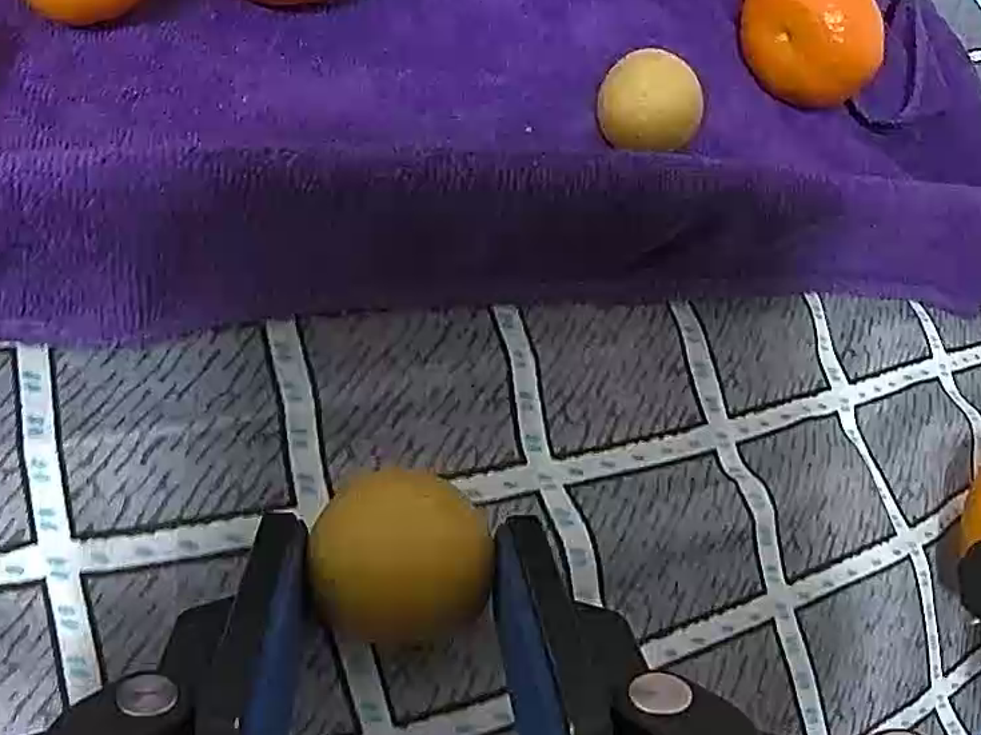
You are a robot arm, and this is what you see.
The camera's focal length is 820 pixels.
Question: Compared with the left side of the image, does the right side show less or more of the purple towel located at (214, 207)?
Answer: Less

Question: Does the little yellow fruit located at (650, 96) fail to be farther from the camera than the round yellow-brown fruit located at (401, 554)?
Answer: No

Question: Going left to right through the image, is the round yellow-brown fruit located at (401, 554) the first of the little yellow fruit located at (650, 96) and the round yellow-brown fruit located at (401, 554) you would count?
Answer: Yes

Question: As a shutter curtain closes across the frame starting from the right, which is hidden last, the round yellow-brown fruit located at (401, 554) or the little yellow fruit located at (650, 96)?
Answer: The round yellow-brown fruit

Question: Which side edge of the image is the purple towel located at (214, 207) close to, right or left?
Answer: Left

